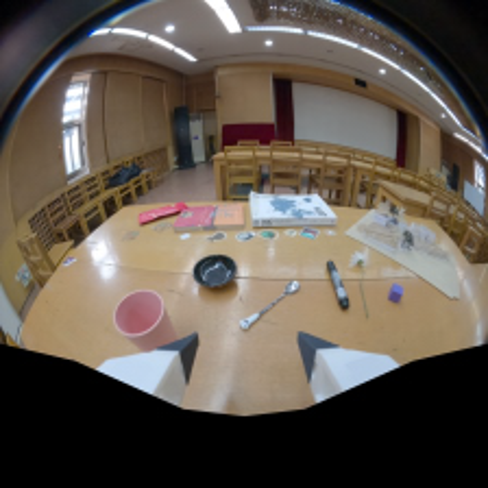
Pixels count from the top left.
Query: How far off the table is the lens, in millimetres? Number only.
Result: 291
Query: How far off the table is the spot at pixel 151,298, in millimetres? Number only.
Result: 93
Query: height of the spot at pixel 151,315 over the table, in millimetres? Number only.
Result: 58
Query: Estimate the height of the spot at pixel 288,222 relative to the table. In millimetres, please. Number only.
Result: 19
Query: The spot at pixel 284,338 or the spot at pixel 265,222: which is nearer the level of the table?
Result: spot at pixel 284,338
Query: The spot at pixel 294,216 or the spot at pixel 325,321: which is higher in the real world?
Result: spot at pixel 294,216
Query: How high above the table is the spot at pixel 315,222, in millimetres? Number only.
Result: 17
